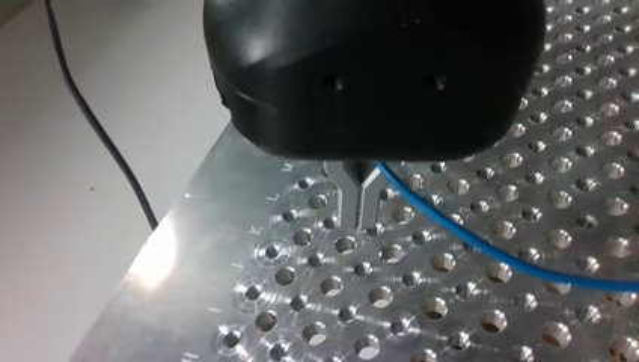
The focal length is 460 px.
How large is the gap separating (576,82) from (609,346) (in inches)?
5.51

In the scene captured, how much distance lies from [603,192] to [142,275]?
0.198 metres

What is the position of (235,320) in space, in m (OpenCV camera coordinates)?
(-0.035, 0.049, 0.179)

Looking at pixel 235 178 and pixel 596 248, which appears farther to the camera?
pixel 235 178

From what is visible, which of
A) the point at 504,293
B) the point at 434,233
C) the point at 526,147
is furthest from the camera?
the point at 526,147

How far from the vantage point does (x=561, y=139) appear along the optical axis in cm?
21.1

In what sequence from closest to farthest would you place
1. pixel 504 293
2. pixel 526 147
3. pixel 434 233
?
pixel 504 293
pixel 434 233
pixel 526 147

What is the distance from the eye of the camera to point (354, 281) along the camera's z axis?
181mm

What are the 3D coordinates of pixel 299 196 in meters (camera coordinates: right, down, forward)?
(-0.012, 0.001, 0.216)

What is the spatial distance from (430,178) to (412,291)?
5.8 centimetres

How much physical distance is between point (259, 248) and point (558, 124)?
150 mm

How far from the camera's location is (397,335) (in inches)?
6.48

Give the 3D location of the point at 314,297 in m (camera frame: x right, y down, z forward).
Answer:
(-0.004, 0.040, 0.180)

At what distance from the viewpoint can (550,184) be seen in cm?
19.6

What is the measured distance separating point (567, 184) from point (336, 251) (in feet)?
0.332

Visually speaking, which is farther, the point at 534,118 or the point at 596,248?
the point at 534,118

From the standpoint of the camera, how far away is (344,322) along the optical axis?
0.172 meters

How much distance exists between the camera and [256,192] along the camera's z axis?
222 millimetres

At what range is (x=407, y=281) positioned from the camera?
178 mm

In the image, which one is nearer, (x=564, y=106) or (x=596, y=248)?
(x=596, y=248)

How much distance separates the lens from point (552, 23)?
10.64 inches

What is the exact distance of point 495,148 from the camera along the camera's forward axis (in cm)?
21.4
